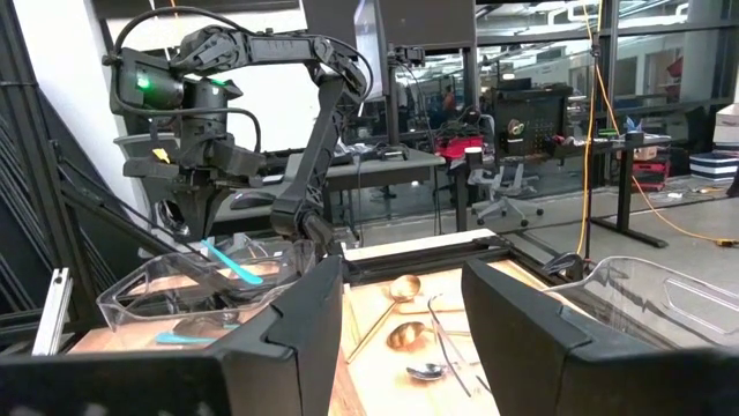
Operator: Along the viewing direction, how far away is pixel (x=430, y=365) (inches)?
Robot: 16.7 inches
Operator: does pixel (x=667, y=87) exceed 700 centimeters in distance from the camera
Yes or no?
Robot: no
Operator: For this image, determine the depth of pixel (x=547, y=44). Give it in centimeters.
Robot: 351.2 centimeters
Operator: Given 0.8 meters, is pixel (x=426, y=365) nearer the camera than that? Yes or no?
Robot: yes
